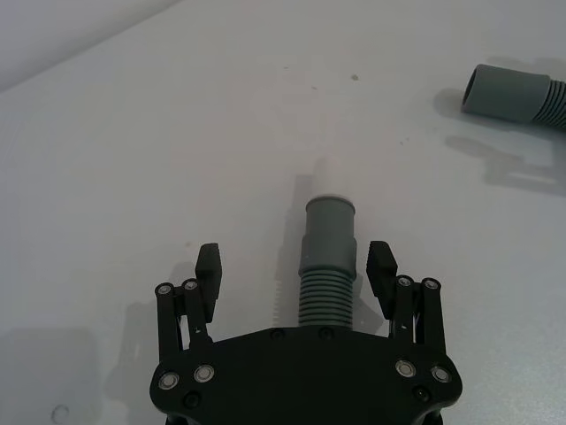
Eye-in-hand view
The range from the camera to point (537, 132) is 23 cm.
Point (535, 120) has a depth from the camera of 22 cm.
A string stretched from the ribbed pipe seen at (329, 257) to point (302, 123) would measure 10 cm.
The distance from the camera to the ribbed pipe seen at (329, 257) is 15 cm.
